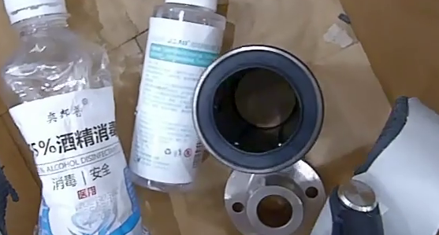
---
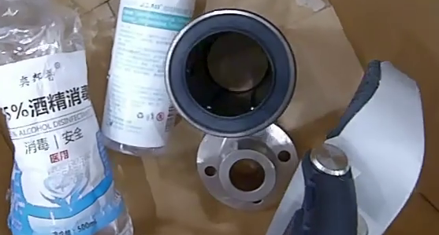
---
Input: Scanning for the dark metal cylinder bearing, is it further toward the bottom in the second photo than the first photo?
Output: No.
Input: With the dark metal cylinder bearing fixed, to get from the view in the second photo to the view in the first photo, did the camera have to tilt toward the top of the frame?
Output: Yes.
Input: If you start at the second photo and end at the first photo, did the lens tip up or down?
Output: Up.
